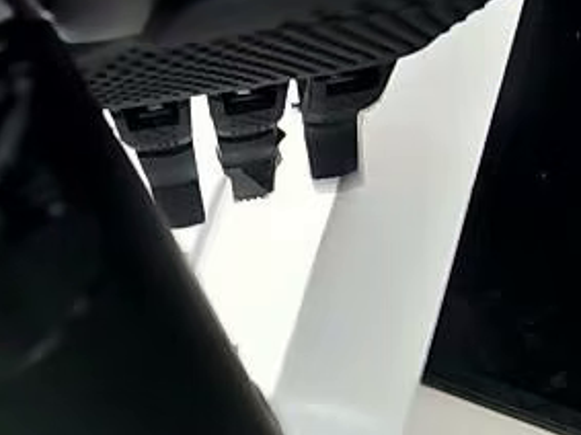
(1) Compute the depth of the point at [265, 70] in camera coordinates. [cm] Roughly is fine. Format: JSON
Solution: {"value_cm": 9}
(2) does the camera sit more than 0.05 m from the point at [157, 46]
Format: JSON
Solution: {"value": true}
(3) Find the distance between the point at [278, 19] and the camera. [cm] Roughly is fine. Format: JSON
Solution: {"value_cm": 7}
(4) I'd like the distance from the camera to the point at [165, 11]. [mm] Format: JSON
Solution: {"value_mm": 64}
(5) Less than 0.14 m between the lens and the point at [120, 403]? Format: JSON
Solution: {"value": true}
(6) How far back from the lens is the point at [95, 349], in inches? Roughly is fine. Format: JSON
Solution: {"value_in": 2}
